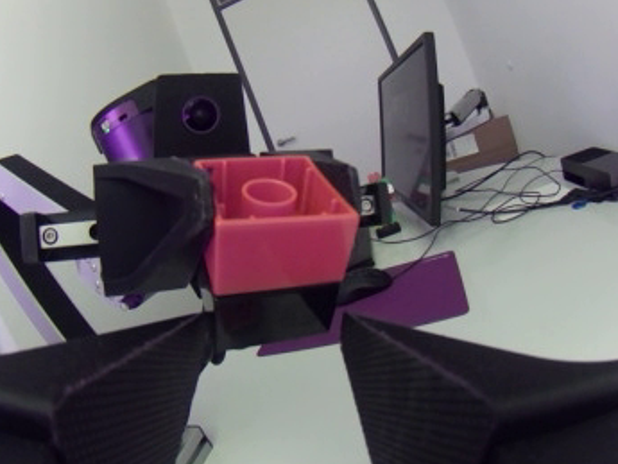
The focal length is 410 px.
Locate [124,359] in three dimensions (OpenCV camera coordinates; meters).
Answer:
(-0.037, 0.026, 0.073)

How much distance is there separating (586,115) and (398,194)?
0.661m

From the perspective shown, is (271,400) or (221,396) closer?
(271,400)

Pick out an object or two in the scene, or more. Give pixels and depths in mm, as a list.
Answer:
- red brick (280, 228): 105 mm

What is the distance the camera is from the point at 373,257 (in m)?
0.921

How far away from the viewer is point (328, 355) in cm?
59.0

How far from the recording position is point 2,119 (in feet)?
3.752

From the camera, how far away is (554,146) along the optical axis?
137.7cm

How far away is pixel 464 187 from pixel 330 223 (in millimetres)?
1160

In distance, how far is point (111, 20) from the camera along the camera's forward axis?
1.919 meters

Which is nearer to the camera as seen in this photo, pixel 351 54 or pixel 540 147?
pixel 540 147

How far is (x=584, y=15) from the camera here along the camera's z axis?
0.757 m

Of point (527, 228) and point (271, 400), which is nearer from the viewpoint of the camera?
point (271, 400)

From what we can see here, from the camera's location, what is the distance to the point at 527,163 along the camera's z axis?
1.146 m

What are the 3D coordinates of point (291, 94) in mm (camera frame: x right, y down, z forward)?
(-114, -932, 2649)

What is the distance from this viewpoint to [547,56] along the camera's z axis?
1.124 meters

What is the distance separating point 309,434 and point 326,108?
2438 millimetres

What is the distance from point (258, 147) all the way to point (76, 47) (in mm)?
1460
